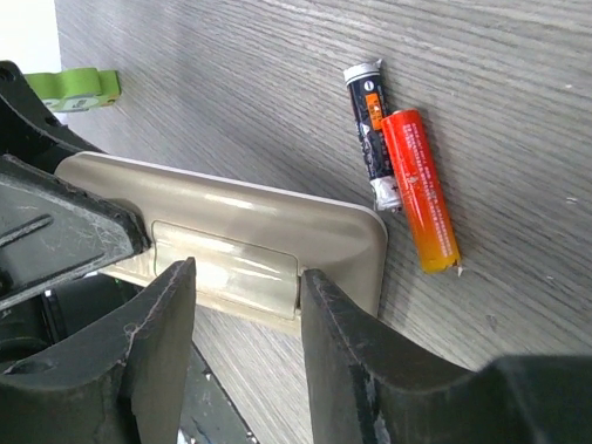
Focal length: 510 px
* **length estimate for the orange battery at (x=409, y=152):** 4 centimetres.
